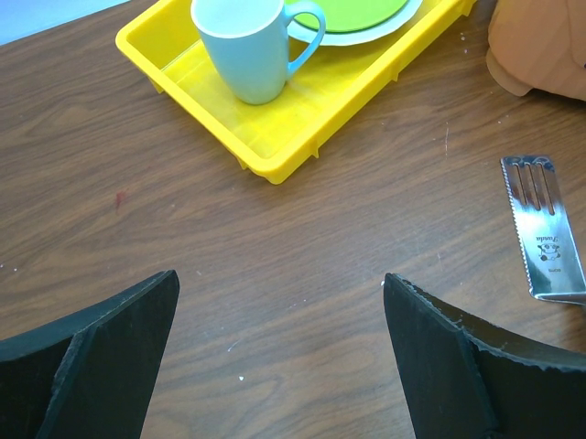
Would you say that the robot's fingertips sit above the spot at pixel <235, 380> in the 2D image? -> Yes.
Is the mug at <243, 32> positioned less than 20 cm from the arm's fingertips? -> No
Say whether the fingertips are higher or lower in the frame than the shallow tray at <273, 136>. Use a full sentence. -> The fingertips are lower in the frame.
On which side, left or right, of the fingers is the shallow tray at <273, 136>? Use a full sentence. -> Measured against the claw, the shallow tray at <273, 136> lies left.
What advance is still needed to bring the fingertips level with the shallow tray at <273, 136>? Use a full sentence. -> In the pointing direction, the distance still to close between the jaws and the shallow tray at <273, 136> is 24.1 cm.
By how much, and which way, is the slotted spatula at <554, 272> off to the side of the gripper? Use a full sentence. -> Laterally, the slotted spatula at <554, 272> lies away from the gripper tips by 23.2 cm right.
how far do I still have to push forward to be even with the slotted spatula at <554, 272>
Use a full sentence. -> Along where the gripper points, the separation between its tips and the slotted spatula at <554, 272> is 9.1 cm.
